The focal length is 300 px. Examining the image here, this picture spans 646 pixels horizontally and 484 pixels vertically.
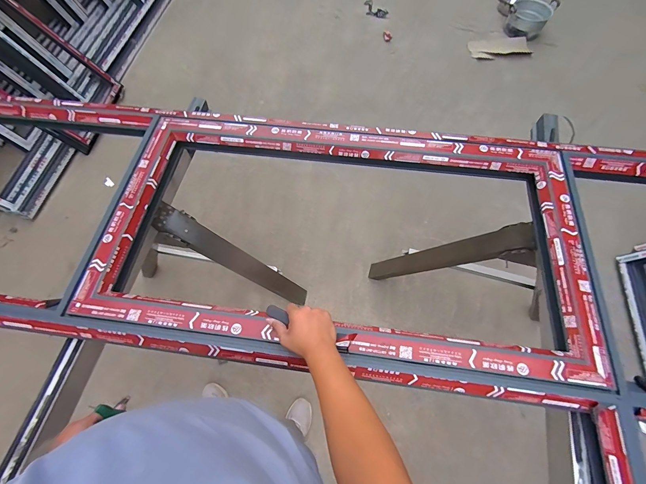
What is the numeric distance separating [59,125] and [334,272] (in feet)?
4.08

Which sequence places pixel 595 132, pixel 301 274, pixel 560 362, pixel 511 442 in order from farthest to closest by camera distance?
pixel 595 132
pixel 301 274
pixel 511 442
pixel 560 362

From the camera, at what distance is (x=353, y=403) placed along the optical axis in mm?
434

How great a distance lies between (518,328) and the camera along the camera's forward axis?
1411 millimetres

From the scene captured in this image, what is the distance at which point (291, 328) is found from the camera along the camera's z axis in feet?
1.88

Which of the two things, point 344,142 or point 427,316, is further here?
point 427,316

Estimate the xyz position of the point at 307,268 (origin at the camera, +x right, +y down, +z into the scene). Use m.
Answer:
(-0.086, 0.142, 1.627)

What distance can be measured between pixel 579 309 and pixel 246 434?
727 millimetres

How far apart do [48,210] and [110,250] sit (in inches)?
58.87

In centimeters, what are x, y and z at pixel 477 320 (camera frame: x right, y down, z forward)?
(76.0, 38.8, 148.6)

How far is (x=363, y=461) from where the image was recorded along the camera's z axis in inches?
14.41

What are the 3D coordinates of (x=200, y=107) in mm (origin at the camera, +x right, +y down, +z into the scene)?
(-427, -470, 1055)

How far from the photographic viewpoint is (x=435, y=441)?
1.30m

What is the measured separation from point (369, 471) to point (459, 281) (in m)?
1.39

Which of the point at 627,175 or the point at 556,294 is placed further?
the point at 627,175

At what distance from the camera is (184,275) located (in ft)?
5.19

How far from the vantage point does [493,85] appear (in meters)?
2.05

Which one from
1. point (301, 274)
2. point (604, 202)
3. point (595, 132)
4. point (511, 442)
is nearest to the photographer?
point (511, 442)

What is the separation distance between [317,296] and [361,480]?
1221 mm

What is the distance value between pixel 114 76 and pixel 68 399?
2315 mm

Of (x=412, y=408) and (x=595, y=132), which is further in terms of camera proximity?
(x=595, y=132)

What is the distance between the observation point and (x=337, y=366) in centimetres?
49.2

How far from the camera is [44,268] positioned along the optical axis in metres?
1.68
